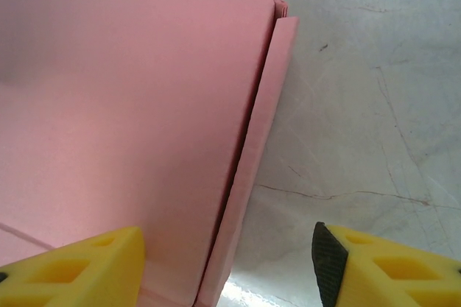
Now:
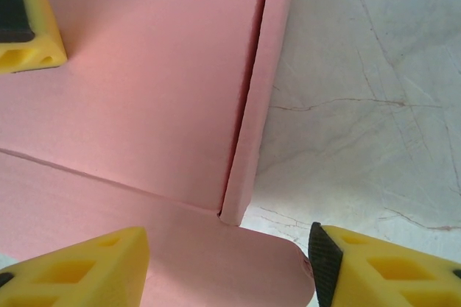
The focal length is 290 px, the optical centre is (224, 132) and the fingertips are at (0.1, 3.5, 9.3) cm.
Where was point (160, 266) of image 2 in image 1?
out of view
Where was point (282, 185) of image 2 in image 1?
[298, 274]
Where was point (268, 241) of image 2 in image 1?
out of view
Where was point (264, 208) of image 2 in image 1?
[278, 297]
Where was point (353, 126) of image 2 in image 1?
[375, 220]
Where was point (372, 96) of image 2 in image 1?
[396, 192]
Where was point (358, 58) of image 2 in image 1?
[382, 153]
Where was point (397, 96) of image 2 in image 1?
[421, 195]
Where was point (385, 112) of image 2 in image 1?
[408, 209]
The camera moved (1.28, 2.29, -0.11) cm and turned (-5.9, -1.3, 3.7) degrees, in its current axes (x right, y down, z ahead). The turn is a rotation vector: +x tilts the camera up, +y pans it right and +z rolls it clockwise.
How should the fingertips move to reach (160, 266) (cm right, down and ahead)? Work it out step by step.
In image 1: out of view, so can't triangulate
Depth ≈ 10.5 cm
Right of the camera = (x - centre x) * depth / focal length = (160 - 224) * 10.5 / 290 = -2.3 cm
Down from the camera = (y - centre y) * depth / focal length = (266 - 132) * 10.5 / 290 = 4.9 cm
From the fingertips = (right, down, depth) - fingertips = (-2.3, 4.9, 10.5) - (0.1, 3.5, 9.3) = (-2.4, 1.4, 1.2) cm
Between the fingers? maybe
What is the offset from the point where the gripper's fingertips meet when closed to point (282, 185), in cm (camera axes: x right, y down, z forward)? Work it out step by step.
In image 1: (298, 274)
Lens distortion: small
Corrected for the turn = (298, 274) rotated by (5.9, 1.3, -3.7) degrees = (310, 234)
Disparity in y = 234 - 185 = 49 px
Pixels from centre = 234 - 132 = 102 px
Depth = (focal length * move down - pixels from centre * move ahead) / disparity = (290 * 2.29 - 102 * (-0.11)) / 49 = (664.1 - (-11.22)) / 49 = 675.32 / 49 = 13.8 cm
Right of the camera = (x - centre x) * depth / focal length = (282 - 224) * 13.8 / 290 = 2.8 cm
Down from the camera = (y - centre y) * depth / focal length = (185 - 132) * 13.8 / 290 = 2.5 cm
From the fingertips = (right, down, depth) - fingertips = (2.8, 2.5, 13.8) - (0.1, 3.5, 9.3) = (2.7, -1.0, 4.5) cm
Between the fingers? no
